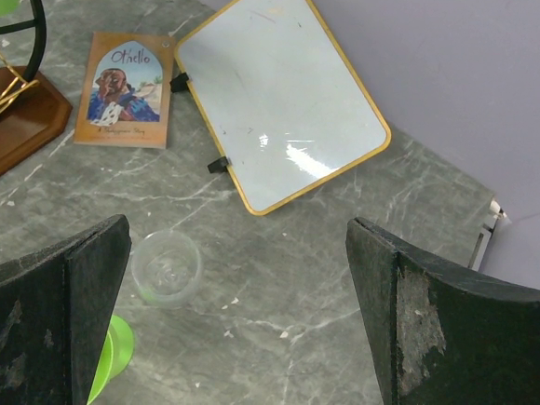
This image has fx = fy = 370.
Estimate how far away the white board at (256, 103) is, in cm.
50.2
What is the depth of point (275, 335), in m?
0.475
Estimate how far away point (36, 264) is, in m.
0.089
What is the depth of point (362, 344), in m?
0.490
